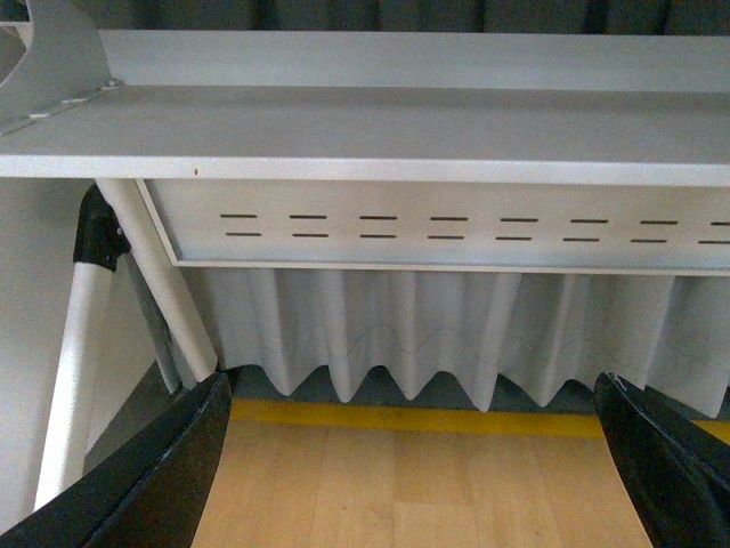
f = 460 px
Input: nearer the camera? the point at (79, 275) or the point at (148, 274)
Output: point at (79, 275)
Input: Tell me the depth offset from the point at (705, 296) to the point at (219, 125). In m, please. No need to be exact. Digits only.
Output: -0.20
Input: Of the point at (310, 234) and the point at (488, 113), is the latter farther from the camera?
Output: no
